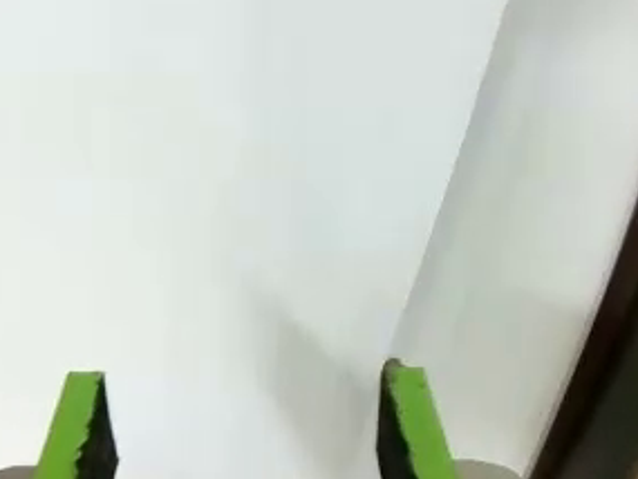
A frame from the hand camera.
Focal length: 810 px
the spot at column 413, row 36 observed depth = 18.9 centimeters
range the spot at column 627, row 305 to the spot at column 522, row 14 = 7.2 centimeters
the spot at column 130, row 238 distance from viewpoint = 24.3 centimeters
the spot at column 265, row 32 camera depth = 20.6 centimeters
the spot at column 627, row 305 camera distance = 18.1 centimeters
the spot at column 522, row 14 depth (from camera) = 17.6 centimeters
nearer of the spot at column 198, row 247 and the spot at column 453, row 104 = the spot at column 453, row 104
